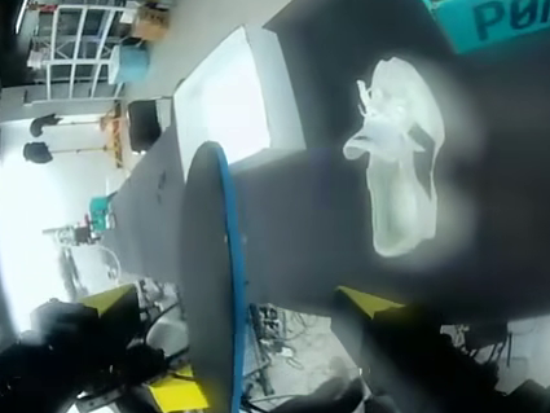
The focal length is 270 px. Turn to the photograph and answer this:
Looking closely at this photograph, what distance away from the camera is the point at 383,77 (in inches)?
13.83

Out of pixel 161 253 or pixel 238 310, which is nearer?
pixel 238 310

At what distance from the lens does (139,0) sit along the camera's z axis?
2.220m

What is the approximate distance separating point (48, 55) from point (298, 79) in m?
4.065

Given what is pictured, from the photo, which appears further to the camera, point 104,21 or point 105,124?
point 105,124

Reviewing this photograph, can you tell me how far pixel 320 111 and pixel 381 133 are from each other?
23.2cm

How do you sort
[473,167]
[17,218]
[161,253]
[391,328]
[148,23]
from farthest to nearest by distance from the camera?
1. [17,218]
2. [148,23]
3. [161,253]
4. [473,167]
5. [391,328]

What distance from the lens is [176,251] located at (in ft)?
3.757

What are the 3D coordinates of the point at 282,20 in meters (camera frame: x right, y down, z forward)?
(0.031, -0.424, 0.522)

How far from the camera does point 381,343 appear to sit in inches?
2.81

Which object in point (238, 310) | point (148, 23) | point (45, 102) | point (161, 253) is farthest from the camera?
point (45, 102)

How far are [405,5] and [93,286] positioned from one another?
436.2 centimetres

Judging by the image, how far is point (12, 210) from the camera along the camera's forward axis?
2.742m

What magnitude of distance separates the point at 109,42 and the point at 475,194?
14.273ft

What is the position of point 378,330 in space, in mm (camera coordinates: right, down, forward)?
(33, 39, 75)

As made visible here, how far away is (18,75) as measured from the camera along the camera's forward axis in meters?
2.700

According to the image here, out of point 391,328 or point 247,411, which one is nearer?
point 391,328

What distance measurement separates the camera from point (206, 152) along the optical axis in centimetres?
15.6

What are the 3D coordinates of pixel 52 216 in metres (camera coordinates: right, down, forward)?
(-3.412, 0.219, 3.201)

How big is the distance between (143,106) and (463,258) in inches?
62.47

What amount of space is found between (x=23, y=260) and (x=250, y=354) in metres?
3.670

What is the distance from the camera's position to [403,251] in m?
0.360

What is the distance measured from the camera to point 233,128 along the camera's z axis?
0.555 m
